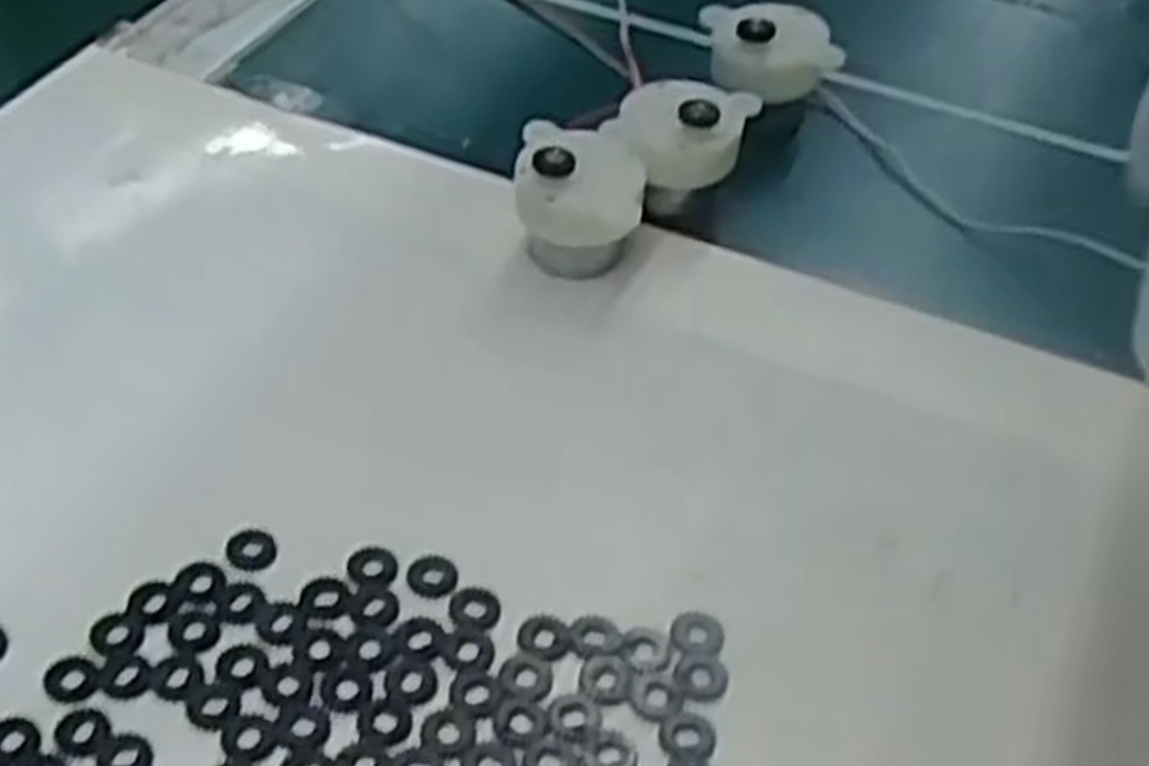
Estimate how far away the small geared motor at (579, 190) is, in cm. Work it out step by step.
Edges: (579, 129), (579, 279)
Physical size: about 3.8 cm
Size in pixels = 279 - 129 = 150 px
Focal length: about 1290 px
Depth = focal length * physical size / size in pixels = 1290 * 3.8 / 150 = 32.7 cm
